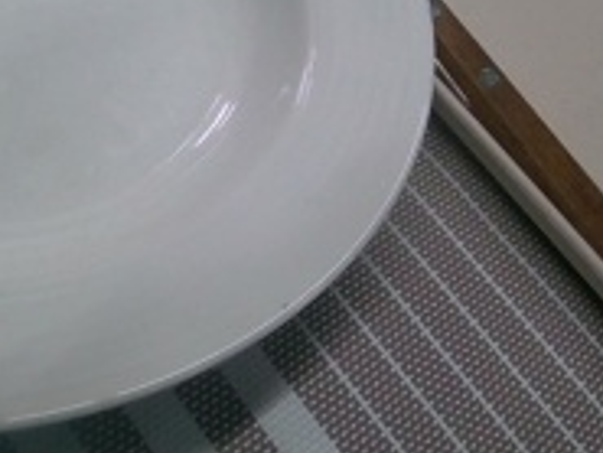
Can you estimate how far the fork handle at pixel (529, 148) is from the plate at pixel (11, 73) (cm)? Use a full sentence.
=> The plate at pixel (11, 73) and the fork handle at pixel (529, 148) are 14 cm apart.
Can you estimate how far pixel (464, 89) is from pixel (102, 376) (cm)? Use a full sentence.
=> Pixel (102, 376) and pixel (464, 89) are 13 cm apart.
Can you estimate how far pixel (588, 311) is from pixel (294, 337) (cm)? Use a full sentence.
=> Pixel (294, 337) and pixel (588, 311) are 8 cm apart.
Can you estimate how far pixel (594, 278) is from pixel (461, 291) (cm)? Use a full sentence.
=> Pixel (461, 291) and pixel (594, 278) are 4 cm apart.
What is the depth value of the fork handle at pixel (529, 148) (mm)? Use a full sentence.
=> In this image, the depth of the fork handle at pixel (529, 148) is roughly 197 mm.
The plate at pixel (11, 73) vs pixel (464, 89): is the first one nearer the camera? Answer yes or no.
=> Yes
